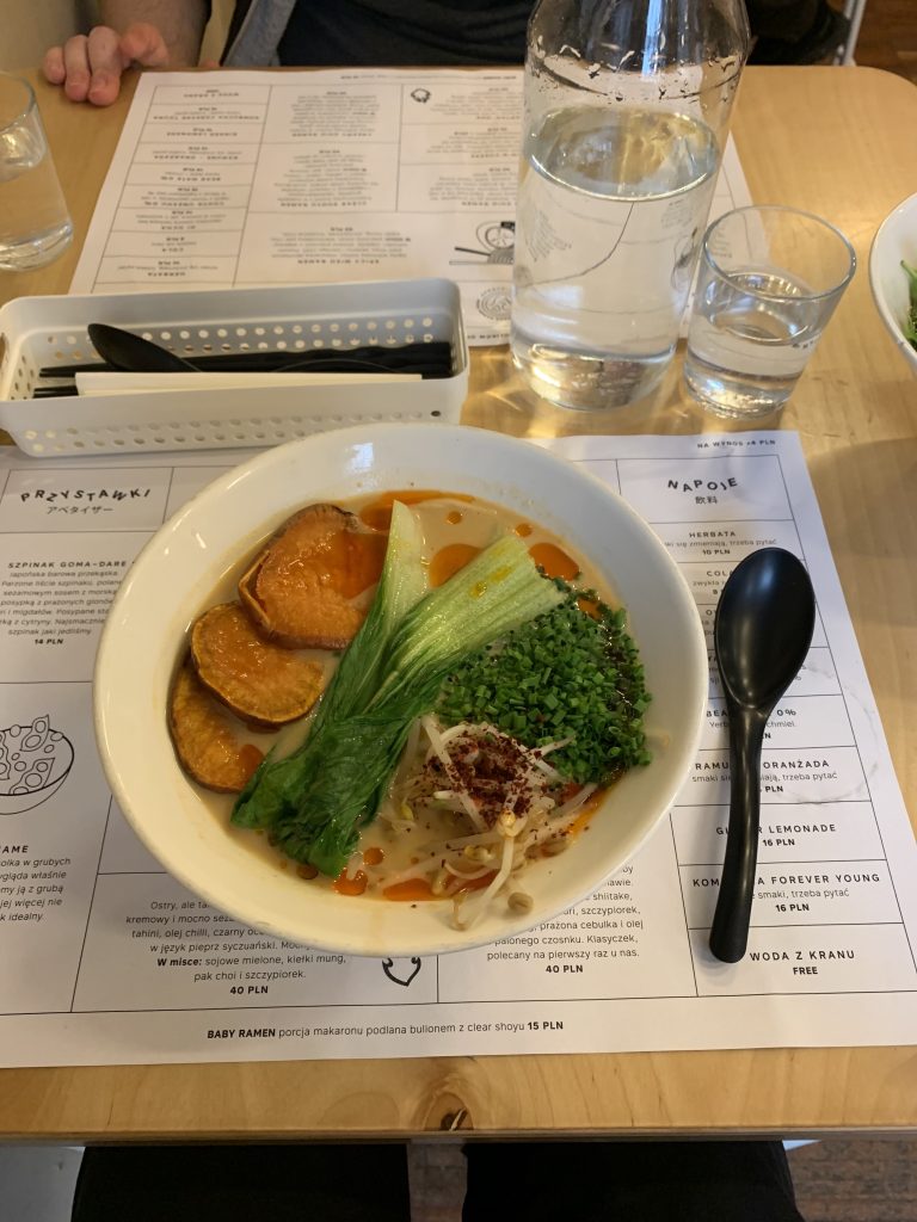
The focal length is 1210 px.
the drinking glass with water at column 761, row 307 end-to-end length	10.1 cm.
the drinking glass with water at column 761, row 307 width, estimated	6.2 cm.
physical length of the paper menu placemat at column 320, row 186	35.6 cm.
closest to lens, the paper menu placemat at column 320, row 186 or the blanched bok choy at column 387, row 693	The blanched bok choy.
